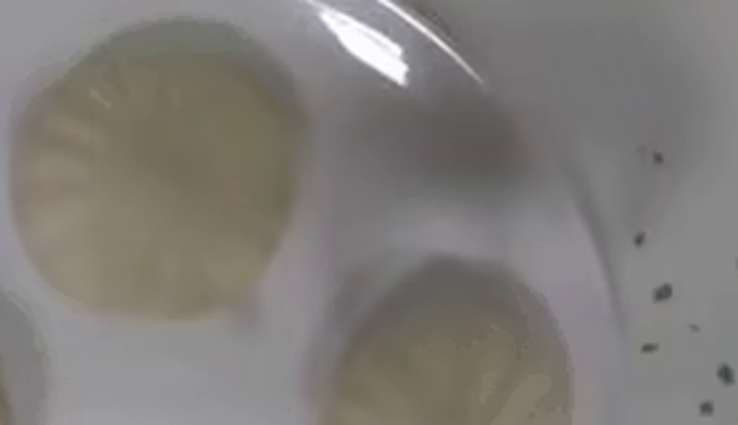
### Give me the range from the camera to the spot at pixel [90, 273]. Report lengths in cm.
27.1 centimetres

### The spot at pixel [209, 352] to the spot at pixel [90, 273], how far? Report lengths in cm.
4.4 centimetres

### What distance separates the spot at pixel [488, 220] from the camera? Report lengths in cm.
29.1 centimetres

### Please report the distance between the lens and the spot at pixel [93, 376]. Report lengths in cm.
26.9 centimetres

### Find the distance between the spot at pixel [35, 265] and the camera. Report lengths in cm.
26.8 centimetres

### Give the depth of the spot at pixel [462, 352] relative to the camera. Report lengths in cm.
28.9 centimetres

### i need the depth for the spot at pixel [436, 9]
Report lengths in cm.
30.4 centimetres

